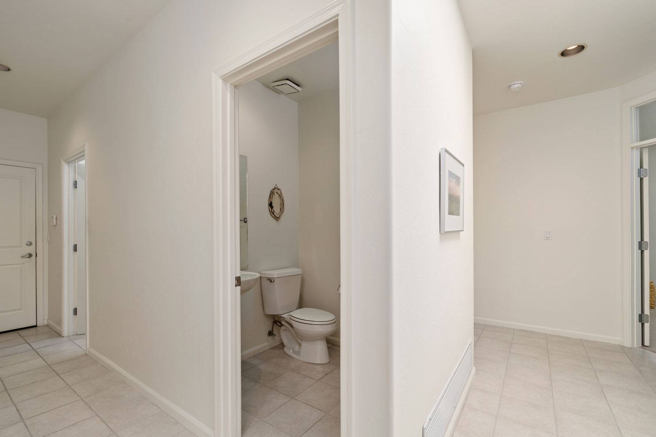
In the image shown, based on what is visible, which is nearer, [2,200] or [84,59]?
[84,59]

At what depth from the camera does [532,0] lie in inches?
76.3

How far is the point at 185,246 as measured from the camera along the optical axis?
6.03 feet

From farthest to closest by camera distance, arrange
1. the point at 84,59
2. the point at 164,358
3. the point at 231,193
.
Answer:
1. the point at 84,59
2. the point at 164,358
3. the point at 231,193

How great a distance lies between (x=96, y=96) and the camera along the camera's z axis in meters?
2.73

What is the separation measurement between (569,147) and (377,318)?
349cm

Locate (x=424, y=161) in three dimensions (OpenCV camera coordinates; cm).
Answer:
(41, -24, 136)

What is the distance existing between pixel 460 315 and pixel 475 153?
2568 millimetres

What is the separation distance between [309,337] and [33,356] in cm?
262

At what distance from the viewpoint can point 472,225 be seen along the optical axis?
2469mm

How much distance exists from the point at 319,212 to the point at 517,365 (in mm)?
2199

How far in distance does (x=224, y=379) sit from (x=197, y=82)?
5.39 ft

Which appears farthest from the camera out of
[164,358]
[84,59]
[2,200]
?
[2,200]

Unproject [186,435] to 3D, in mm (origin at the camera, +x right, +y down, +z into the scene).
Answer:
(-803, 1226, 1746)

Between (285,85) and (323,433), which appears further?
(285,85)

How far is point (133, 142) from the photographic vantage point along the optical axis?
89.4 inches

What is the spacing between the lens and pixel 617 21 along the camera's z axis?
7.03 feet

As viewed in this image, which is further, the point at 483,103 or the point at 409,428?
the point at 483,103

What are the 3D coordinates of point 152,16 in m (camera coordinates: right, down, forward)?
(-1.18, -1.35, 2.10)

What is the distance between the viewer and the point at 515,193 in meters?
3.68

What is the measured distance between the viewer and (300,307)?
3.35 metres

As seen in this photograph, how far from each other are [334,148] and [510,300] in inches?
105

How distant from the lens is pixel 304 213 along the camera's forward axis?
3400mm
